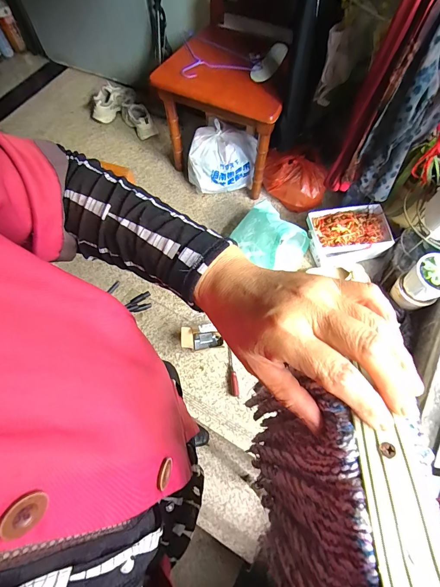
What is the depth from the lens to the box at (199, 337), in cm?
112.9
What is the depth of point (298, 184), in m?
1.241
